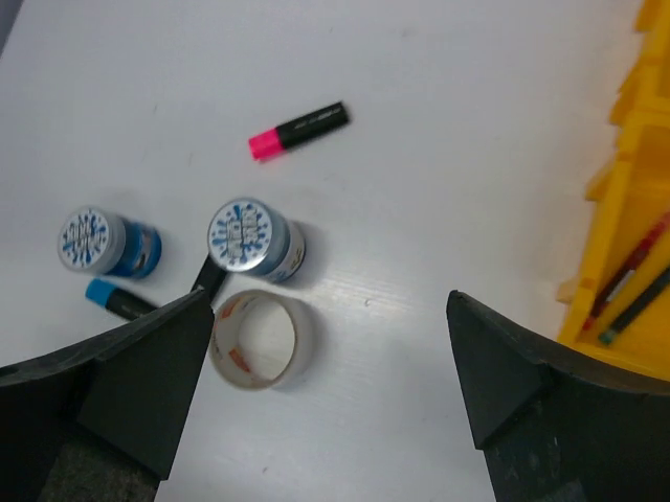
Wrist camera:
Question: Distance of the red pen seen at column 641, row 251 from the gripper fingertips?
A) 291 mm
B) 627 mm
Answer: A

